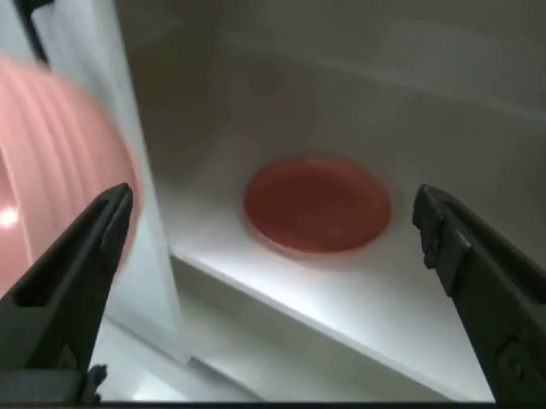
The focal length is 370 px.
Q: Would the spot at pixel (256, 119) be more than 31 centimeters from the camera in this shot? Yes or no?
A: yes
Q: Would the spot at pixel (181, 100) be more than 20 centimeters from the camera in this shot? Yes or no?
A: yes
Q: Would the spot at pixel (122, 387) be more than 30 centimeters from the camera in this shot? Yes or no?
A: yes
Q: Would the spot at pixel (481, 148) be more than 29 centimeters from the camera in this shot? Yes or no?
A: yes
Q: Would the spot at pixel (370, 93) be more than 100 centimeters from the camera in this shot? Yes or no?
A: no
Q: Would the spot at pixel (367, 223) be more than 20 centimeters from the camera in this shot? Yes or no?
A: yes
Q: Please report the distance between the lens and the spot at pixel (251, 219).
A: Roughly 40 centimeters from the viewpoint.
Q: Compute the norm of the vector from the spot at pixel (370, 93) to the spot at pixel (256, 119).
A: Roughly 19 centimeters in a straight line.
